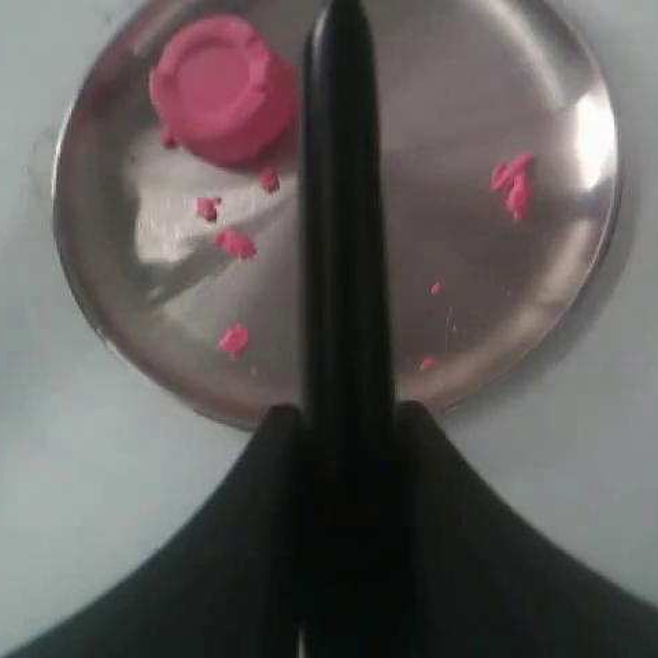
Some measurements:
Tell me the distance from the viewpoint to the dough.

It's 31.7cm away.

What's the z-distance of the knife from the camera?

10.7cm, roughly.

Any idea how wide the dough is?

That'd be about 7.3cm.

